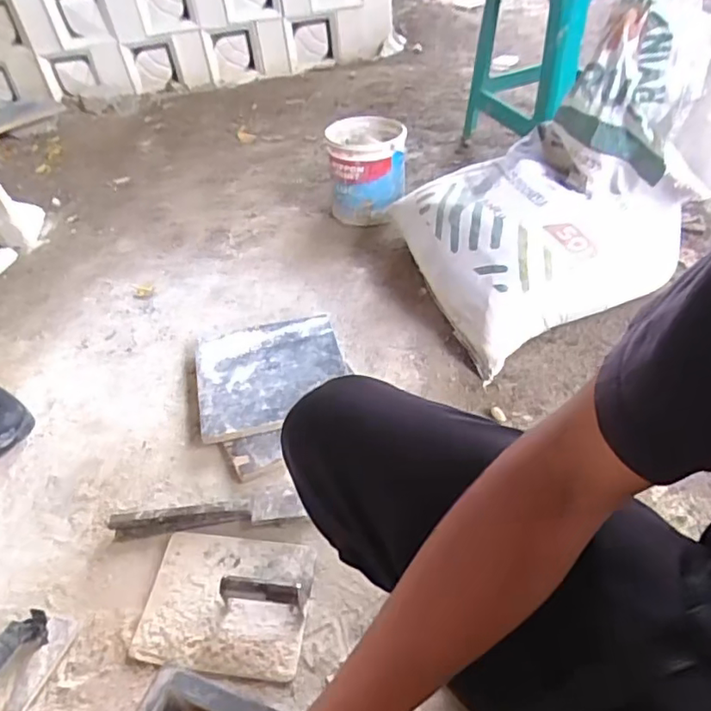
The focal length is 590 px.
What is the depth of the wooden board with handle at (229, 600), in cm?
73.6
